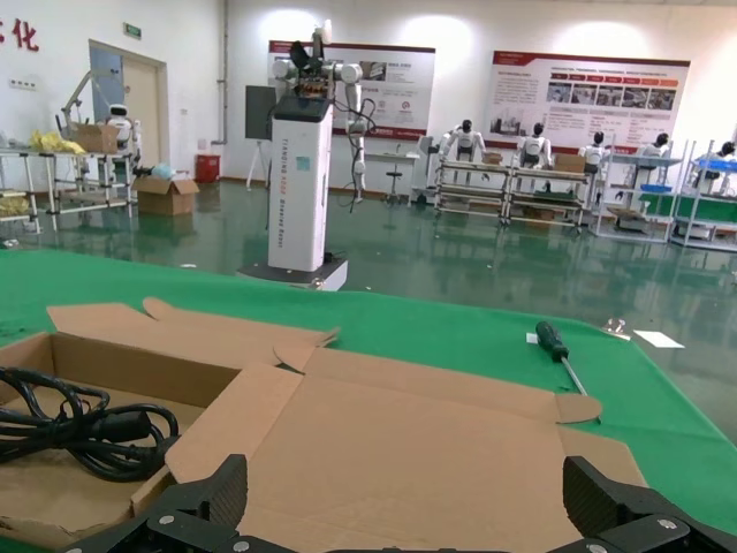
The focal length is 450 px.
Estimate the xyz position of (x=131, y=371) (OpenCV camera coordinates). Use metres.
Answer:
(-0.253, 0.098, 0.474)

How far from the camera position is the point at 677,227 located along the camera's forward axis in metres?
5.608

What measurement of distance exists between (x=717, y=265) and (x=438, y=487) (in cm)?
572.7

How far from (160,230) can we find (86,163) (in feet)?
4.742

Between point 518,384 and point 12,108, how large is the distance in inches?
225.43

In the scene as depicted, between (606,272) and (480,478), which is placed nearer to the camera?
(480,478)

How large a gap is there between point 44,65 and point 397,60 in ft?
13.743

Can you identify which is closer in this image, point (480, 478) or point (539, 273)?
point (480, 478)

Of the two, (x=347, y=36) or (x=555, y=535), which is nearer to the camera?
(x=555, y=535)

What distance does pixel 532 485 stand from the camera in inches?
13.65

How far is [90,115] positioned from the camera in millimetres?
5194

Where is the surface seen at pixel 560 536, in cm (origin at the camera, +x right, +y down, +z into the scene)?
(12.7, 17.3, 30.0)

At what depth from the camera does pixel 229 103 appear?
689.5 centimetres

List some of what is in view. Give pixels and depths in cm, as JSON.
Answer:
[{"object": "lid", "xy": [426, 449], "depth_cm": 38.1}]

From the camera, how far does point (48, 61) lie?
4722mm

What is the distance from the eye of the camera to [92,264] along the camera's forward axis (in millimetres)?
871

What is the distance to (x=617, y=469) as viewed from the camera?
378mm

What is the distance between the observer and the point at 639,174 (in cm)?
573.7
